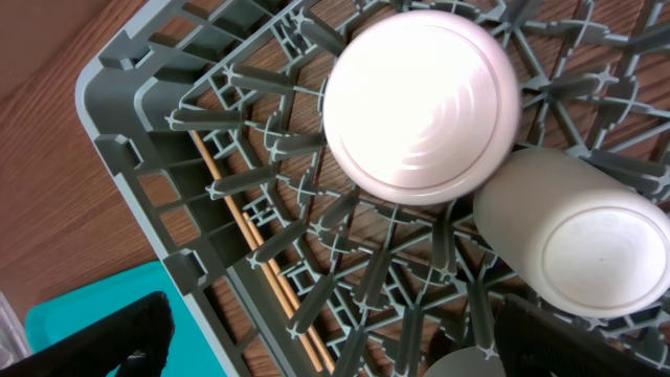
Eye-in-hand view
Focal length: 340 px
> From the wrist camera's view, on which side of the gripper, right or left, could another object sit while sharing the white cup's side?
right
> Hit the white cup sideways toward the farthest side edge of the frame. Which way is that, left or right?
left
